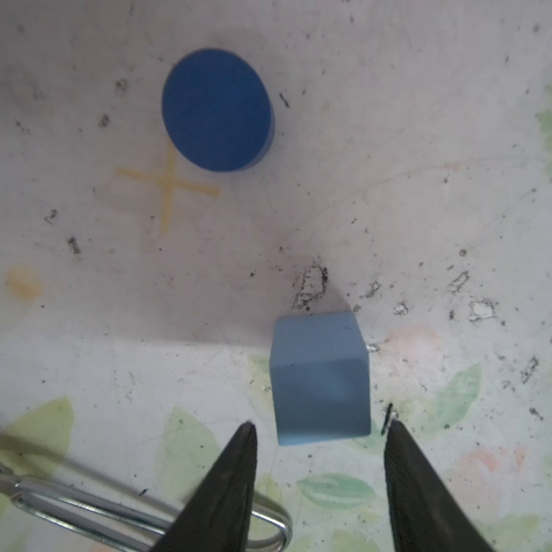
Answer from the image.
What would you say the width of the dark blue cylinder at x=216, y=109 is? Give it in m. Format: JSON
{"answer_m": 0.030}

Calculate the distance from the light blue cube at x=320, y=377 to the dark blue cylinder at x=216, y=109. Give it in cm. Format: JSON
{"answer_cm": 7.9}

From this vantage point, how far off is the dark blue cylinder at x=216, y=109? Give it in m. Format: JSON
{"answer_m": 0.087}

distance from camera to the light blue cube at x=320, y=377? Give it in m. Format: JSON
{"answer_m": 0.095}

